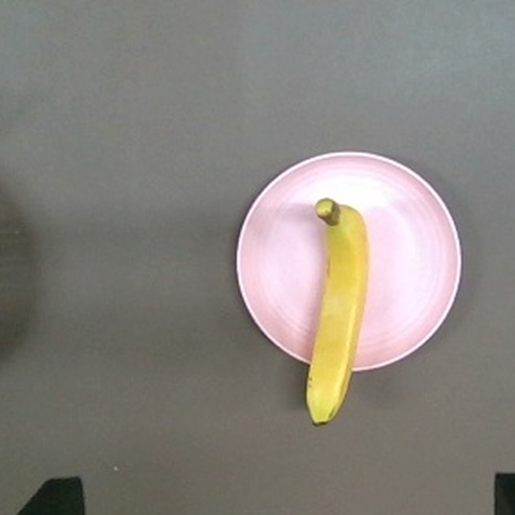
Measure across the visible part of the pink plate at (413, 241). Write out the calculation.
Actual size ~ 19.6 cm
Opposite edges: (239, 241), (458, 278)
Size in the image = sqrt((458 - 239)**2 + (278 - 241)**2) = 222 px
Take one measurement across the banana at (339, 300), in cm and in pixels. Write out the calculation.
Actual size ~ 18.2 cm
Opposite edges: (333, 418), (344, 204)
Size in the image = sqrt((344 - 333)**2 + (418 - 204)**2) = 214 px
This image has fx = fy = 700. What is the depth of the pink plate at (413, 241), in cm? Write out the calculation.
Depth = focal length * actual size / size in the image = 700 * 19.6 / 222 = 61.8 cm
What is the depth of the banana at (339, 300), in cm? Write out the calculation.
Depth = focal length * actual size / size in the image = 700 * 18.2 / 214 = 59.5 cm
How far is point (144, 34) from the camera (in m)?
0.605
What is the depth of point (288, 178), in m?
0.606
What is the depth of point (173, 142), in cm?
61.9
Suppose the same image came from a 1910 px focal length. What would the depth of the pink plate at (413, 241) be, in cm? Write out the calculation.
Depth = focal length * actual size / size in the image = 1910 * 19.6 / 222 = 168.6 cm
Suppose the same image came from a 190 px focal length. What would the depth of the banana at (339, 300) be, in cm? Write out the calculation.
Depth = focal length * actual size / size in the image = 190 * 18.2 / 214 = 16.2 cm
